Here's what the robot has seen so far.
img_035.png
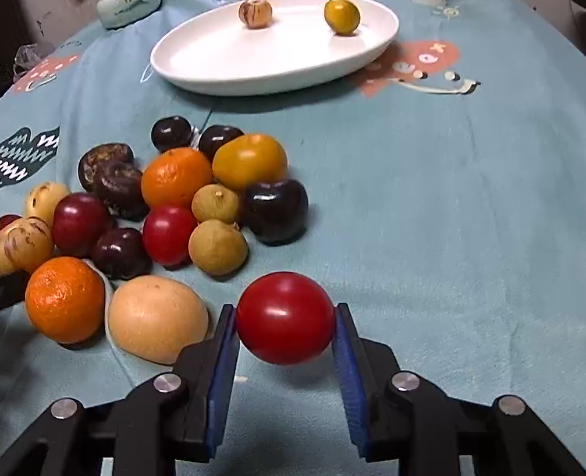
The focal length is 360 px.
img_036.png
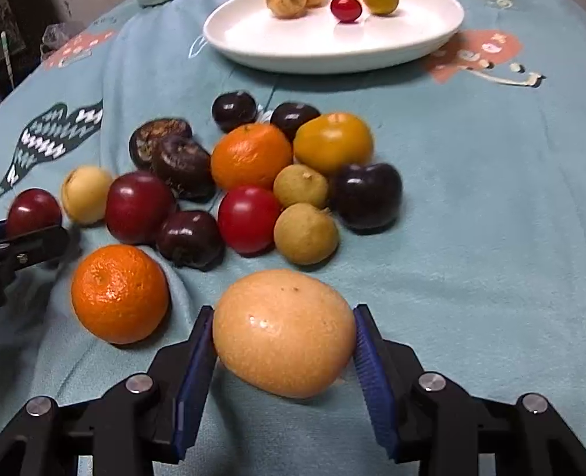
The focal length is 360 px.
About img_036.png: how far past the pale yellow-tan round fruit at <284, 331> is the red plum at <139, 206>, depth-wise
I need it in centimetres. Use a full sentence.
Depth-wise, the red plum at <139, 206> exceeds the pale yellow-tan round fruit at <284, 331> by 7.1 cm.
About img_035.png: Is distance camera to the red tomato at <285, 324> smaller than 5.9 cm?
no
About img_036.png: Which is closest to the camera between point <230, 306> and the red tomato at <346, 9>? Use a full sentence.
The nearer to the camera, of point <230, 306> and the red tomato at <346, 9>, is point <230, 306>.
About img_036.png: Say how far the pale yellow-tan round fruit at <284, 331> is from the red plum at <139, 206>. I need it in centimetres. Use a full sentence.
The segment joining the pale yellow-tan round fruit at <284, 331> and the red plum at <139, 206> has a length of 11.1 cm.
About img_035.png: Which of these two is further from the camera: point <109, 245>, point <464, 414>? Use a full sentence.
Looking at point <109, 245> and point <464, 414>, the one further back is point <109, 245>.
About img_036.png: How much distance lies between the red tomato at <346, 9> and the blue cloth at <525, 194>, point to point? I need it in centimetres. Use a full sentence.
From the red tomato at <346, 9> to the blue cloth at <525, 194> it is 25.7 cm.
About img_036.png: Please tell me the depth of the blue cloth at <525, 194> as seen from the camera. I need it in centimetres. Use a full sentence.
Along the camera's viewing axis, the blue cloth at <525, 194> is 16.5 cm out.
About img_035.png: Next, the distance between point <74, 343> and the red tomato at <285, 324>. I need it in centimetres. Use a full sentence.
The actual distance between point <74, 343> and the red tomato at <285, 324> is close to 12.3 cm.
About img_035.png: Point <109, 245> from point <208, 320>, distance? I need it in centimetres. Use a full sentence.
Measured in 3D, the distance from point <109, 245> to point <208, 320> is 7.4 cm.
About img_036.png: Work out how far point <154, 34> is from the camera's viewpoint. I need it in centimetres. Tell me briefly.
The picture puts point <154, 34> at a depth of 41.2 cm.
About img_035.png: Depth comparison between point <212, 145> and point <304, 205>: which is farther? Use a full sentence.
As for point <212, 145> and point <304, 205>, the farther away is point <212, 145>.
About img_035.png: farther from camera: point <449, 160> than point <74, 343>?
yes
